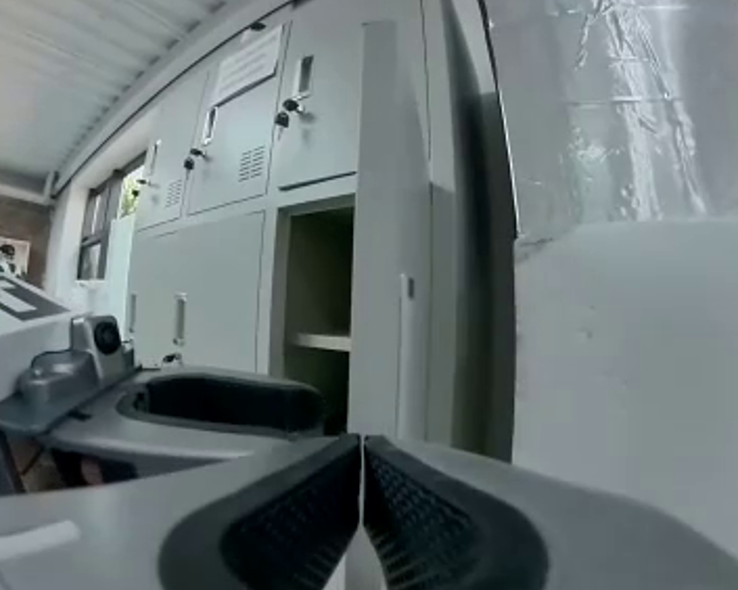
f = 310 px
I want to know how far pixel <147, 53> is from the camera. (Unit: m) Number only. -> 1.570
I want to know how far pixel <525, 55> is from the camera. (Unit: m) Number only. -> 0.348
I want to know how far pixel <557, 80> is from the camera. (Unit: m) Number only. -> 0.330
I want to know how far pixel <101, 178> is from the camera. (Unit: m) Number only. -> 2.793
I want to know how far pixel <113, 396> is from the camera. (Unit: m) Number only. -> 0.118
I want to know how far pixel <287, 557> is from the camera. (Unit: m) Number only. -> 0.068
